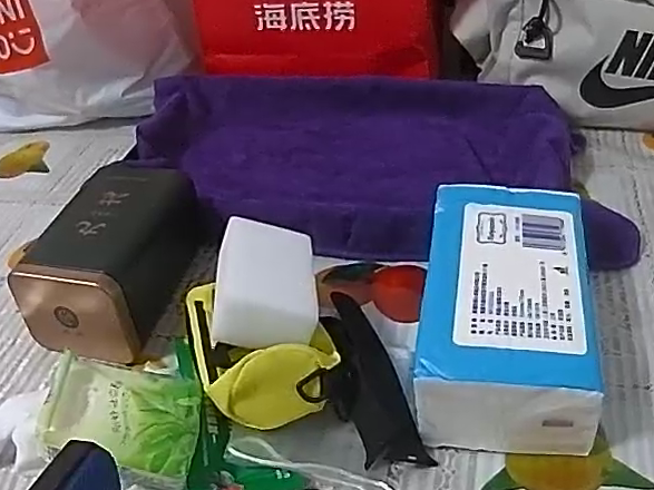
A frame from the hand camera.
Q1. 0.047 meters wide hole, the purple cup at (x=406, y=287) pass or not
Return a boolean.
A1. not in this picture

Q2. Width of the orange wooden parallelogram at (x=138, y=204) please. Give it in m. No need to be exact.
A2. no orange wooden parallelogram in this image

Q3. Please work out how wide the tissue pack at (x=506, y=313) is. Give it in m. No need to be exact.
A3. 0.09 meters

